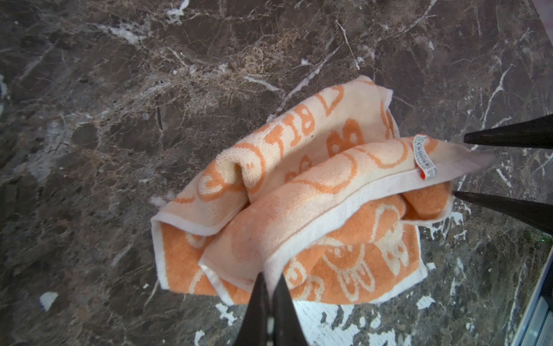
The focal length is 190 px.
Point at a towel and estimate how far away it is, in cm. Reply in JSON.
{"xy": [308, 233], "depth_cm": 9.9}
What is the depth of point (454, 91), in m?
0.260
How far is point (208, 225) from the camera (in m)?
0.135
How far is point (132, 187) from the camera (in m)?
0.144
